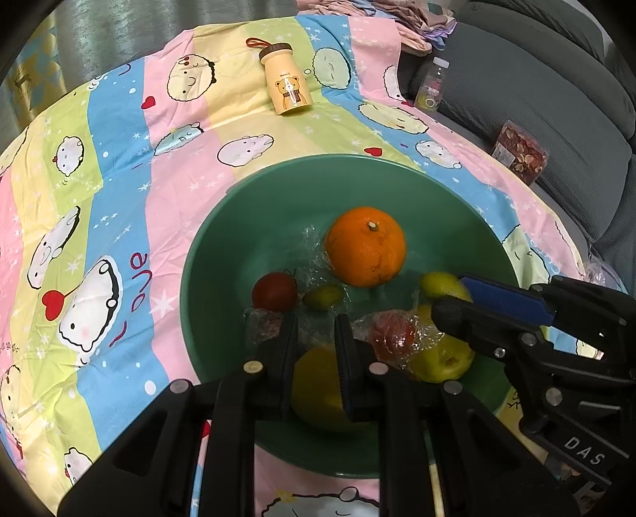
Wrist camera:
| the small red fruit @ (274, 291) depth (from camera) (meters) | 0.17 |
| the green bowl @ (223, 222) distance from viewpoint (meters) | 0.14 |
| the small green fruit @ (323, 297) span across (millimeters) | 19 |
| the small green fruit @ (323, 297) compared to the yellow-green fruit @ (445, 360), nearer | yellow-green fruit |
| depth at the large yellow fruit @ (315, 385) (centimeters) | 12 |
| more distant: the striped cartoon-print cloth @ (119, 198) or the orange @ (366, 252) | striped cartoon-print cloth |
